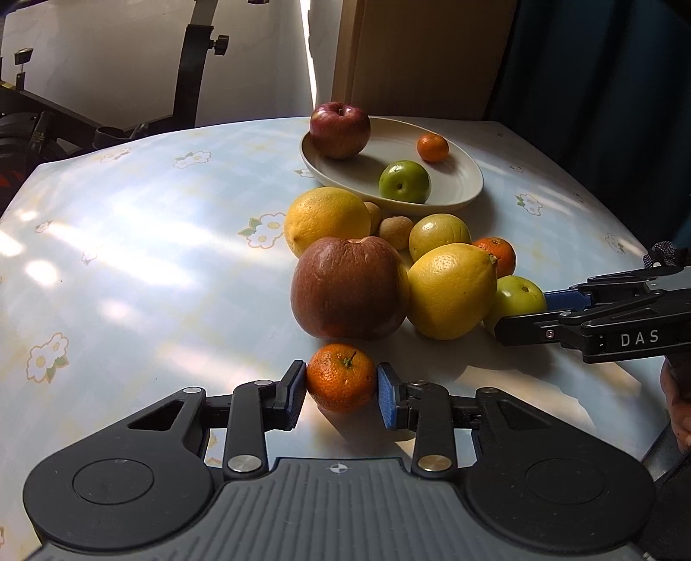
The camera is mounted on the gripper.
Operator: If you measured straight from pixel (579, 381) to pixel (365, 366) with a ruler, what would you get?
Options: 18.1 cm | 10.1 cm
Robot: 18.1 cm
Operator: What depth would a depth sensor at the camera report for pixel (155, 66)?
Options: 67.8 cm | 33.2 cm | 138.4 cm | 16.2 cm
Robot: 67.8 cm
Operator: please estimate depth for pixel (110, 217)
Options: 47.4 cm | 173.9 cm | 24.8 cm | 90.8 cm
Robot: 24.8 cm
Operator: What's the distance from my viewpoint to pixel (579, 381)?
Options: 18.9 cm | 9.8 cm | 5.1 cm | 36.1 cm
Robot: 18.9 cm
